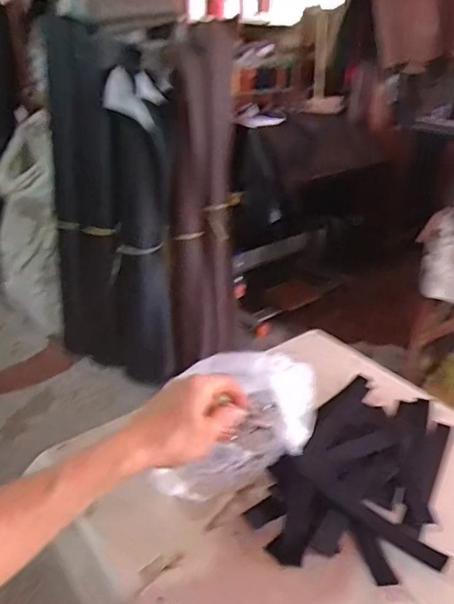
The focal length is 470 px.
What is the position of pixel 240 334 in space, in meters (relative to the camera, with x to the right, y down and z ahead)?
(0.057, 0.141, 2.005)

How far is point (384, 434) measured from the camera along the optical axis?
0.610 meters

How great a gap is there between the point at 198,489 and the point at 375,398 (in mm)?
295

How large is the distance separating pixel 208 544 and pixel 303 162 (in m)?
1.939

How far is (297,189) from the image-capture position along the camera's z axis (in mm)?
2248

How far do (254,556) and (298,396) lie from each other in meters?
0.170

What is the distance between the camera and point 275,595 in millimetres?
427

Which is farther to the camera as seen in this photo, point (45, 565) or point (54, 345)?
point (54, 345)

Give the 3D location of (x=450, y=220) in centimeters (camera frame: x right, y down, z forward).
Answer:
(69.0, -25.1, 143.9)

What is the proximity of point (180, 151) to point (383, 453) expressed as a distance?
130.1cm

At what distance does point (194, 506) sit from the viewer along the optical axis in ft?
1.652

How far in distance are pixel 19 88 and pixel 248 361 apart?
82.47 inches

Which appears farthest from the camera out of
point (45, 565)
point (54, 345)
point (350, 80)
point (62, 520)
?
point (350, 80)

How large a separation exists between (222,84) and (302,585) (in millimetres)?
1530

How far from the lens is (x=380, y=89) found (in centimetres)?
238.0

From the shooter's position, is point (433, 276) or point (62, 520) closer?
point (62, 520)

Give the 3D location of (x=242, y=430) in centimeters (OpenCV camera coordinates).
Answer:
(2.0, 16.8, 60.5)

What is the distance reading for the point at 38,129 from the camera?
2108 millimetres

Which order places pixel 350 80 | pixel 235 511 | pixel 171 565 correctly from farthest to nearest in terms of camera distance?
pixel 350 80 → pixel 235 511 → pixel 171 565

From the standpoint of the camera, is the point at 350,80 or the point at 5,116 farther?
the point at 350,80

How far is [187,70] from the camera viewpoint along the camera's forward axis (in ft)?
4.864

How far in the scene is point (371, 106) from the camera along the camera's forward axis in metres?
2.437

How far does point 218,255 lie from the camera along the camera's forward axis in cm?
179.9
